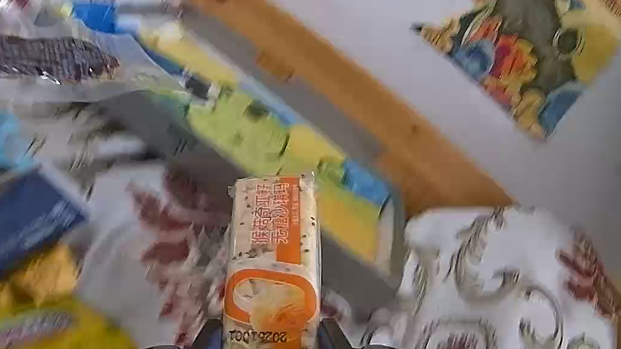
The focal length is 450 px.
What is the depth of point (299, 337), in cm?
13.4
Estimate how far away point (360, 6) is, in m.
0.54
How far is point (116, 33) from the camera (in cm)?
39.9
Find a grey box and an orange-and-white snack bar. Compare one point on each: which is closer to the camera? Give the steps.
Grey box: at (266, 126), depth ≈ 47.9 cm
Orange-and-white snack bar: at (271, 282), depth ≈ 14.8 cm
Compare the depths: 14.8 < 47.9
Answer: orange-and-white snack bar
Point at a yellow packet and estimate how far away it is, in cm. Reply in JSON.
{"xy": [11, 337], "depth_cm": 16.2}
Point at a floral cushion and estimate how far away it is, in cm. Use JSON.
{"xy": [509, 288], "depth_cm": 33.2}
